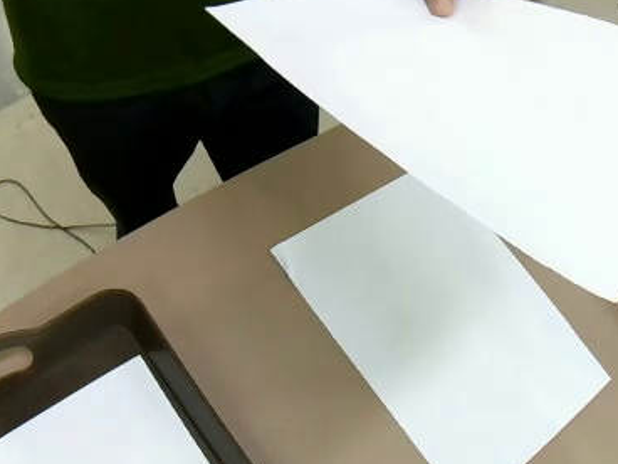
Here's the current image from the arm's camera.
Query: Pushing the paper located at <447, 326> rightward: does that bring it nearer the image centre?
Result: No.
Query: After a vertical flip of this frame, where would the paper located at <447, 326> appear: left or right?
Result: Right.
